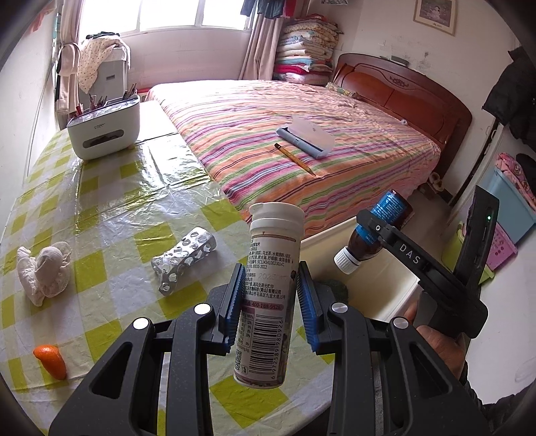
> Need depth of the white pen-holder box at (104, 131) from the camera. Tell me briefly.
The camera sees the white pen-holder box at (104, 131) at a depth of 12.8 in.
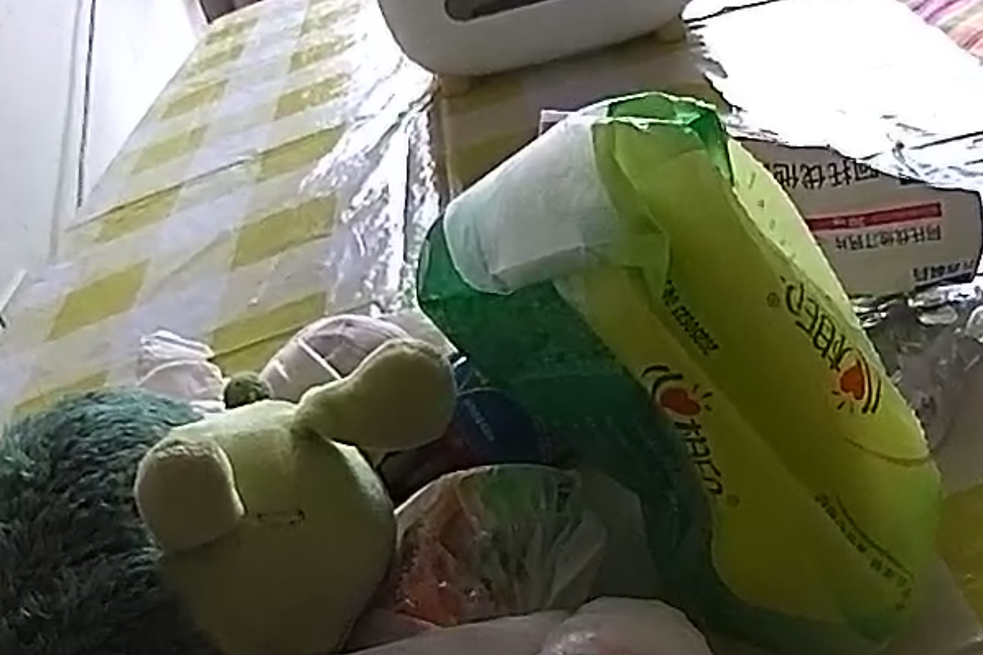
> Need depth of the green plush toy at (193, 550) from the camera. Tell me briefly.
The camera sees the green plush toy at (193, 550) at a depth of 7.3 in.
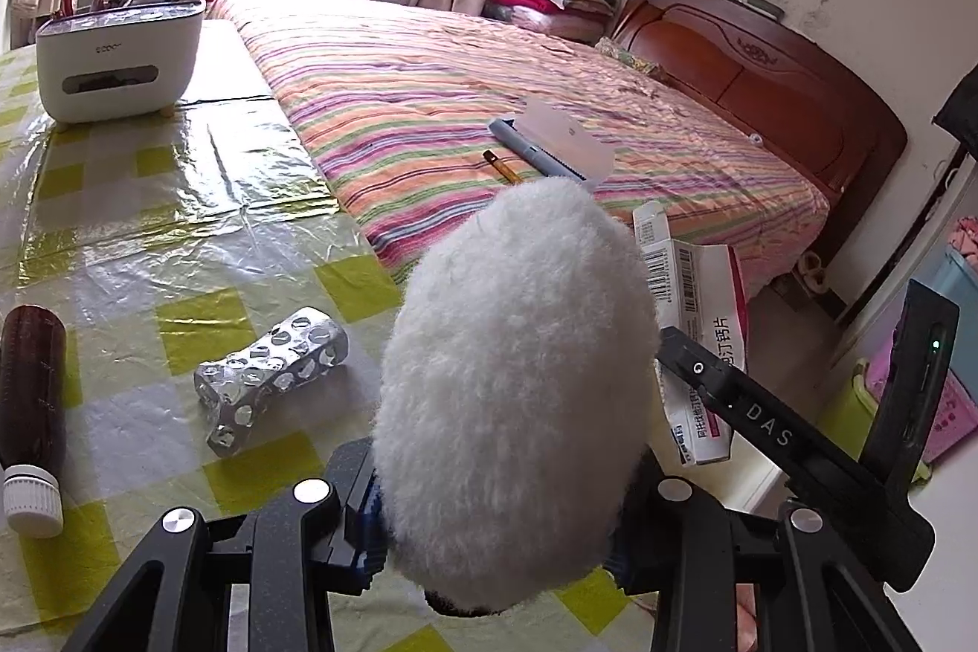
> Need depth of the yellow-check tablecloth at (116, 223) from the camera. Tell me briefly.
The camera sees the yellow-check tablecloth at (116, 223) at a depth of 10.1 in.
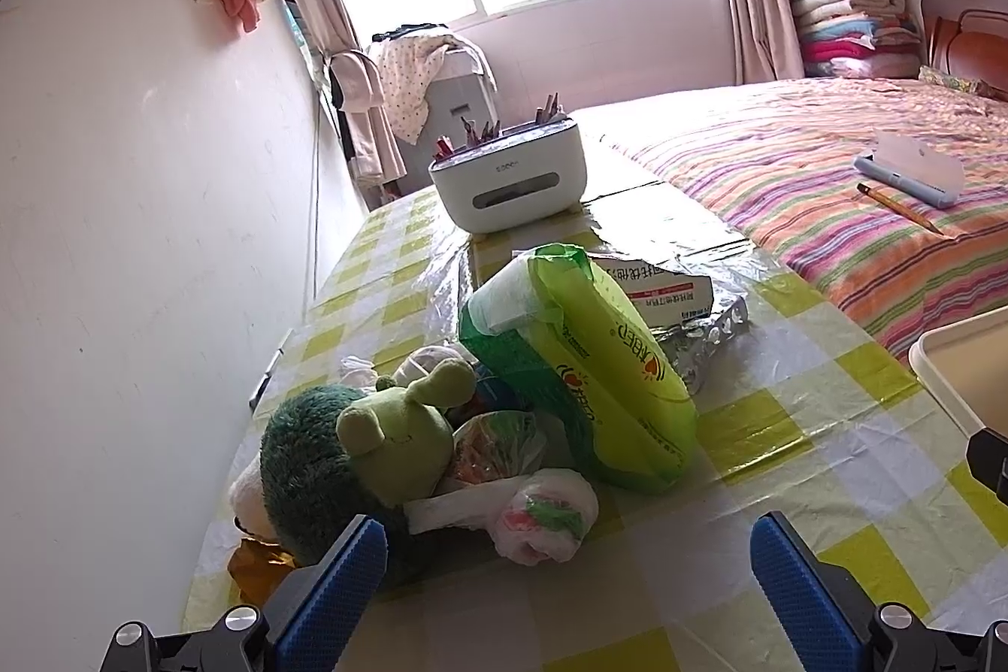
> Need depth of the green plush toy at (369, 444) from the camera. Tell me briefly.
The camera sees the green plush toy at (369, 444) at a depth of 7.4 in.
